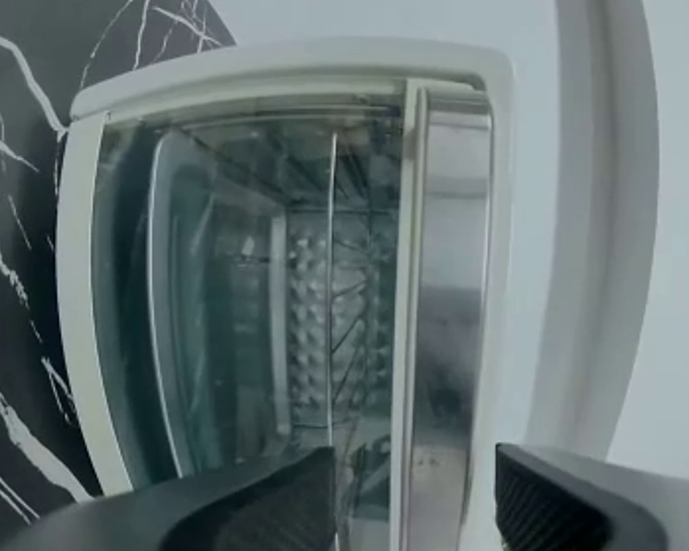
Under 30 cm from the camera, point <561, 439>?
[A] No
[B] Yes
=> [A] No
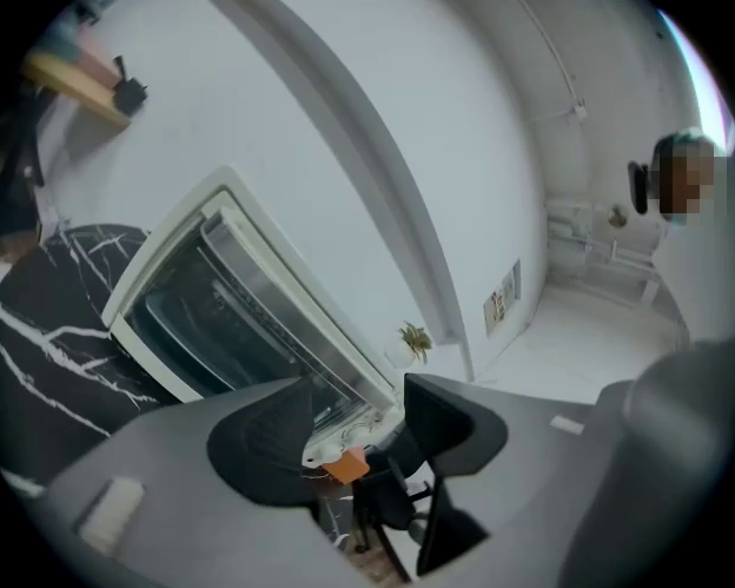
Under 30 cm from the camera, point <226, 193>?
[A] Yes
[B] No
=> [A] Yes
